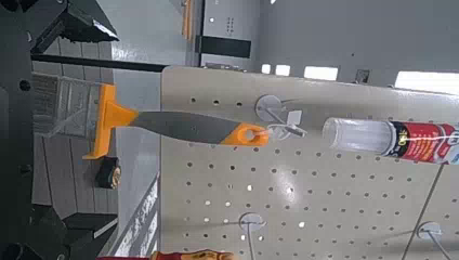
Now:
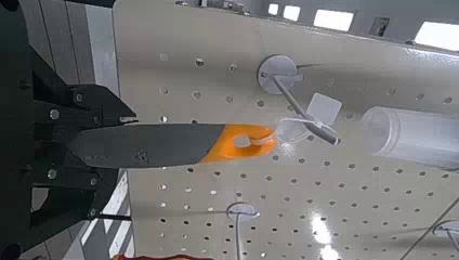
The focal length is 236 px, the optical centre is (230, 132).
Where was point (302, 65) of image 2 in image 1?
[285, 100]
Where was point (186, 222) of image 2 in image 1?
[206, 235]
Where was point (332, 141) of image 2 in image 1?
[301, 134]
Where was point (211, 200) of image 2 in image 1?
[226, 212]
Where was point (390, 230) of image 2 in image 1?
[380, 234]
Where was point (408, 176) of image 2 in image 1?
[380, 181]
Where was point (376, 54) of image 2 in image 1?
[333, 90]
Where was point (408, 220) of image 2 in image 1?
[393, 223]
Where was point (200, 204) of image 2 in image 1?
[217, 216]
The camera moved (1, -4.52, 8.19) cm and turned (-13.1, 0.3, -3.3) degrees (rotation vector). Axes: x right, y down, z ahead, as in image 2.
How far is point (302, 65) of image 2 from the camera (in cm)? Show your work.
In image 1: (285, 100)
Lens distortion: small
Without the rotation = (285, 100) rotated by (13.1, -0.3, 3.3) degrees = (290, 46)
Shift in y = 46 - 65 = -19 px
Pixels from centre = 46 - 132 = -86 px
Depth = (focal length * move down - pixels from centre * move ahead) / shift = (236 * (-4.52) - (-86) * 8.19) / (-19) = (-1066.72 - (-704.34)) / (-19) = -362.38 / (-19) = 19.1 cm
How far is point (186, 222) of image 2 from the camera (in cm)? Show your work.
In image 1: (206, 235)
Lens distortion: small
Without the rotation = (206, 235) rotated by (13.1, -0.3, 3.3) degrees = (202, 174)
Shift in y = 174 - 222 = -48 px
Pixels from centre = 174 - 132 = 42 px
Depth = (focal length * move down - pixels from centre * move ahead) / shift = (236 * (-4.52) - 42 * 8.19) / (-48) = (-1066.72 - 343.98) / (-48) = -1410.7 / (-48) = 29.4 cm
